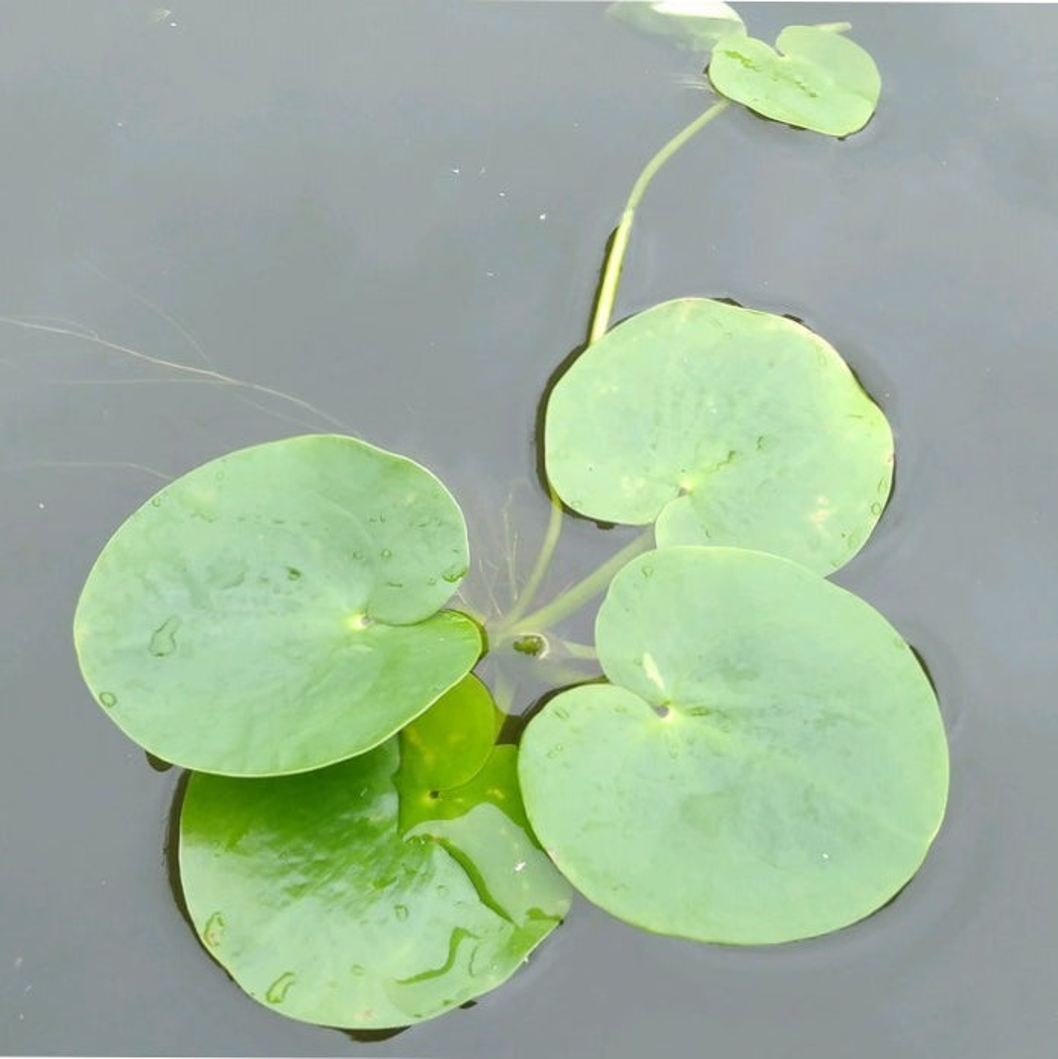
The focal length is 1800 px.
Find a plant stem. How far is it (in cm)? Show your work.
Pixel: (602, 327)
Edges: (506, 629), (720, 99)
Size in pixels = sqrt((720 - 506)^2 + (629 - 99)^2) = 572 px
Actual size ≈ 7.4 cm
Distance = focal length * actual size / size in pixels = 1800 * 7.4 / 572 = 23.3 cm
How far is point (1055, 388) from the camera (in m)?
0.228
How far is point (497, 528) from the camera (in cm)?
21.7
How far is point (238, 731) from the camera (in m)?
0.186
